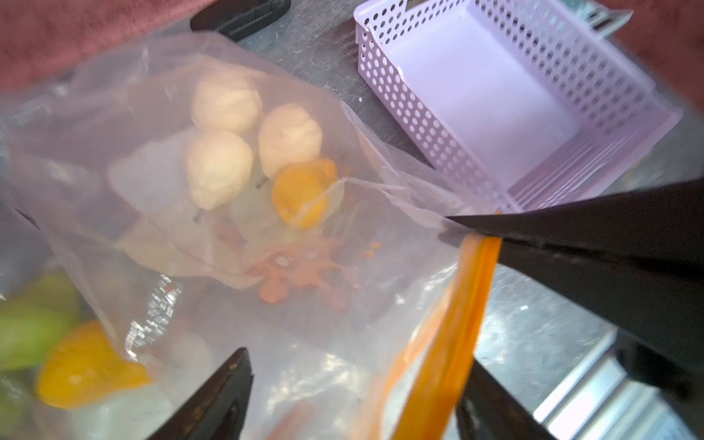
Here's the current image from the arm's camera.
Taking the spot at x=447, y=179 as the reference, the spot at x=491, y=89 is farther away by 6 cm.
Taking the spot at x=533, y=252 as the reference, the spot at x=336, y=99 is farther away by 28 cm.
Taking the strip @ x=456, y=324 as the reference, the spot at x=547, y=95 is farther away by 31 cm.
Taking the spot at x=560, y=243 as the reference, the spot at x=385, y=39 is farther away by 28 cm.
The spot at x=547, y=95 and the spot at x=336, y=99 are 34 cm apart.
